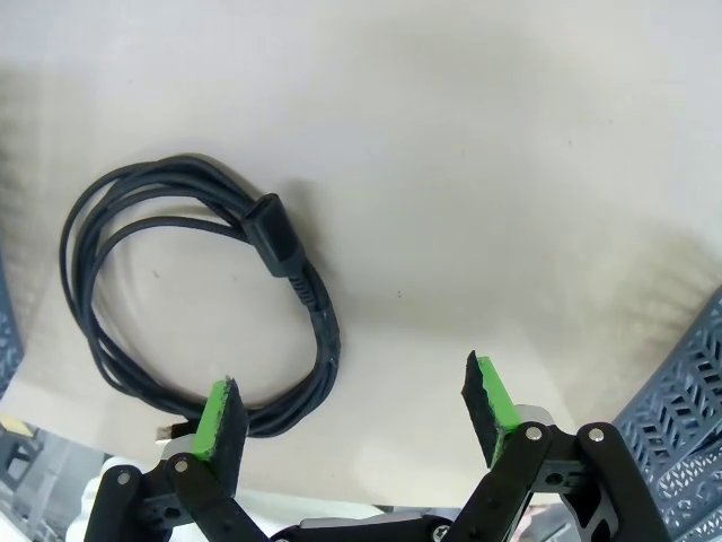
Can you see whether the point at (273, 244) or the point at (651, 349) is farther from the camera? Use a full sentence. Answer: When the point at (273, 244) and the point at (651, 349) are compared by camera distance, the farther is the point at (651, 349).
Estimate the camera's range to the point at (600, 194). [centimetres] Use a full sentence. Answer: Along the camera's viewing axis, the point at (600, 194) is 18.0 cm out.
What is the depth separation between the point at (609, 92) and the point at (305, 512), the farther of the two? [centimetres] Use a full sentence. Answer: The distance from the camera to the point at (305, 512) exceeds that to the point at (609, 92) by 15.9 cm.
